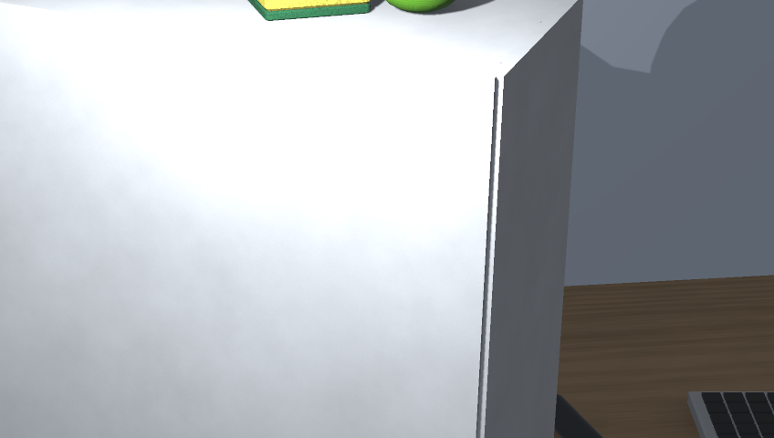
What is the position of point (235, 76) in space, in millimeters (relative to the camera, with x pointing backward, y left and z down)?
(-1459, 92, -87)

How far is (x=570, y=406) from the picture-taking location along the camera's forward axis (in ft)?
6.57

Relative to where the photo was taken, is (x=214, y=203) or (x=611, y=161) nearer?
(x=214, y=203)

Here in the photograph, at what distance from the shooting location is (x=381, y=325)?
148.8 centimetres

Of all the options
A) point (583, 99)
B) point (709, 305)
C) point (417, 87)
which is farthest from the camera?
point (583, 99)

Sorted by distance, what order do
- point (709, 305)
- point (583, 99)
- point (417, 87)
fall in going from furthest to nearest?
1. point (583, 99)
2. point (709, 305)
3. point (417, 87)

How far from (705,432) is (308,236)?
0.62 m

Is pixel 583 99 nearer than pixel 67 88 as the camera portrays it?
No

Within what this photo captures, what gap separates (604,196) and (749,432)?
53.1 centimetres

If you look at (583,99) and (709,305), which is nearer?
(709,305)

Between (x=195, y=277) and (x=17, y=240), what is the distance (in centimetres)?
12.7

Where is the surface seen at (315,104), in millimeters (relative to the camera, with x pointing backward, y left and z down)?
(-1447, 43, -69)

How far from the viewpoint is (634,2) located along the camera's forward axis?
2.39 metres

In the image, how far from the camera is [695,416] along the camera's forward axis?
79.89 inches

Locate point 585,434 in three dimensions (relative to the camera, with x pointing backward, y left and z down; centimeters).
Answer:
(-195.7, -16.3, 17.7)

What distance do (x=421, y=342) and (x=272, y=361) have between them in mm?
105

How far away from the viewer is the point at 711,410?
2.02 meters

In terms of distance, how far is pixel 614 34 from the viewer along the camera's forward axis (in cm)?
239.9

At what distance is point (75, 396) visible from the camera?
1591 millimetres

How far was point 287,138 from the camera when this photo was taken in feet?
4.80

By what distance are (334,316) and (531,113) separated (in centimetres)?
17.7

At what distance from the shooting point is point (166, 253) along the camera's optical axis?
1524 mm

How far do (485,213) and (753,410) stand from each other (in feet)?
2.17
